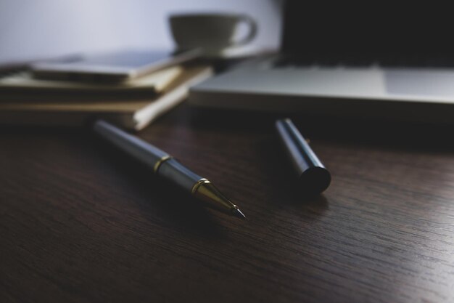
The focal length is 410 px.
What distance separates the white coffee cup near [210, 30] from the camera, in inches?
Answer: 17.7 in, roughly.
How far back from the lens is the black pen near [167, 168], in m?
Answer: 0.226 m.
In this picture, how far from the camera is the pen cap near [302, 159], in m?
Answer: That's 0.229 m.
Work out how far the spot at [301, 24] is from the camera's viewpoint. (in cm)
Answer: About 44.0 cm from the camera.
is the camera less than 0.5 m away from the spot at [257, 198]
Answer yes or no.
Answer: Yes.
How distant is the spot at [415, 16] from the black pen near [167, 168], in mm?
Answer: Somewhere around 312 mm.
